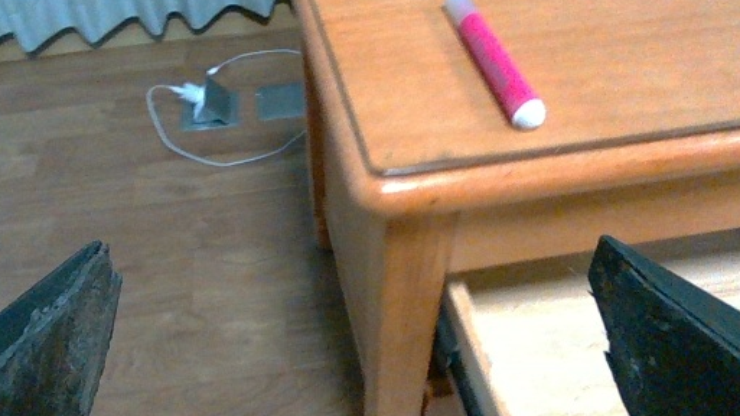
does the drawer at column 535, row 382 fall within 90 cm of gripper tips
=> Yep
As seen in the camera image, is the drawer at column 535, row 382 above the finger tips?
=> Nope
